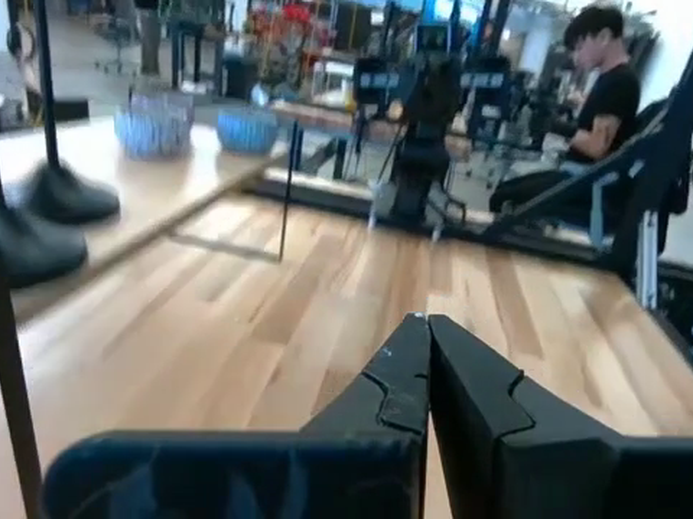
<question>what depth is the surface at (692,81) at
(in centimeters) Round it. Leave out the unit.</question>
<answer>61</answer>
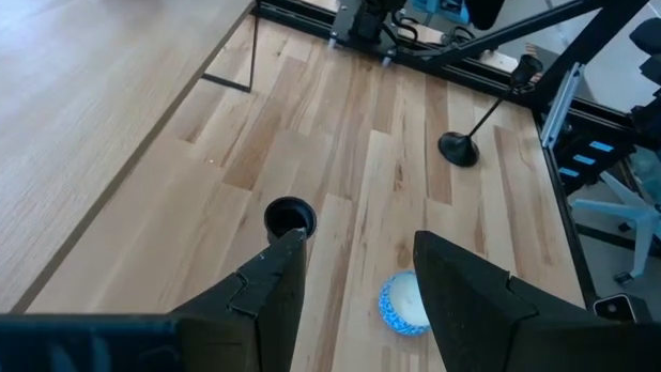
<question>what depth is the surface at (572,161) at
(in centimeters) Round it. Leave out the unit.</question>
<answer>76</answer>
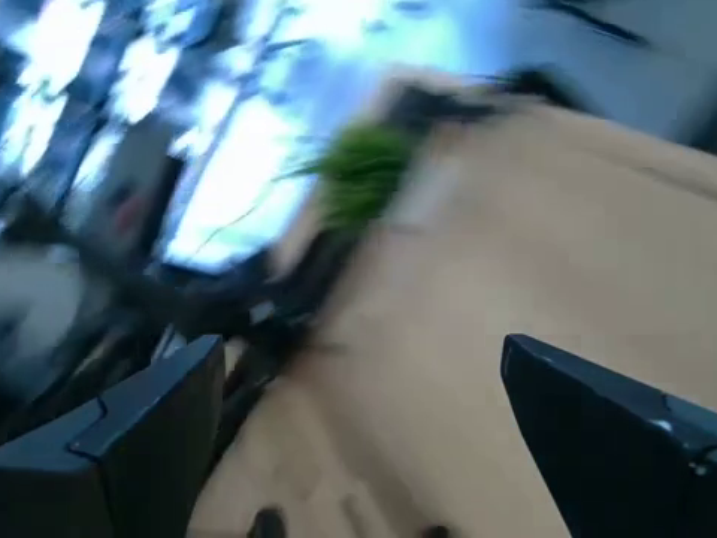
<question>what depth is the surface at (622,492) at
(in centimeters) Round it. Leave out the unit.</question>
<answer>7</answer>
